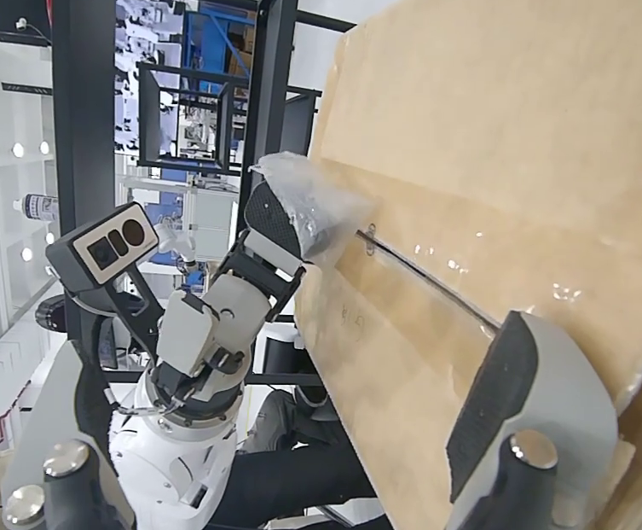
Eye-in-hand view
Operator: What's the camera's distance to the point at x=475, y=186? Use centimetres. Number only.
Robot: 13.6
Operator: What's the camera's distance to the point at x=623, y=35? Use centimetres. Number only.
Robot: 9.2
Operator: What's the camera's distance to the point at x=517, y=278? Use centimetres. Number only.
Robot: 11.4
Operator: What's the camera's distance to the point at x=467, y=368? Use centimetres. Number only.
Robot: 13.7
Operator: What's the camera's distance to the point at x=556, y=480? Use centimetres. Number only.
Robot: 7.2
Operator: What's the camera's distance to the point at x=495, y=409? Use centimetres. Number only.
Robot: 7.9
